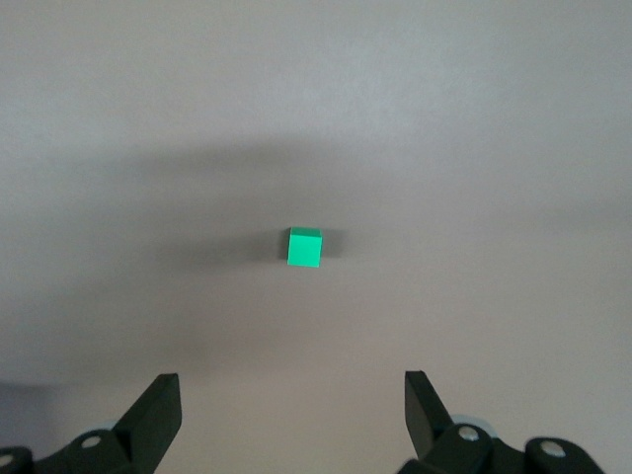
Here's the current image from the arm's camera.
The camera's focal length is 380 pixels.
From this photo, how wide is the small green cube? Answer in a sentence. To grasp the small green cube, the gripper must open about 37 mm.
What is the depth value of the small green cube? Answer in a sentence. Seen from the camera, the small green cube lies at a depth of 430 mm.
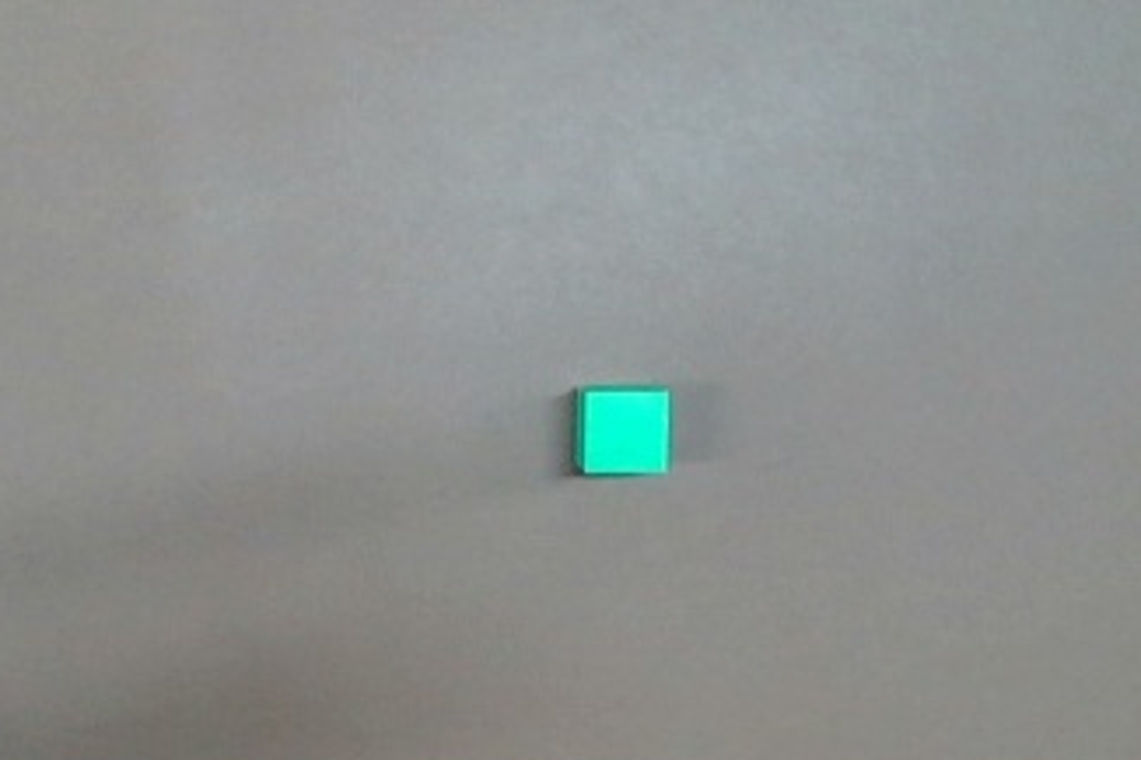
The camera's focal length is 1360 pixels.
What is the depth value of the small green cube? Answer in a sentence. Seen from the camera, the small green cube lies at a depth of 578 mm.
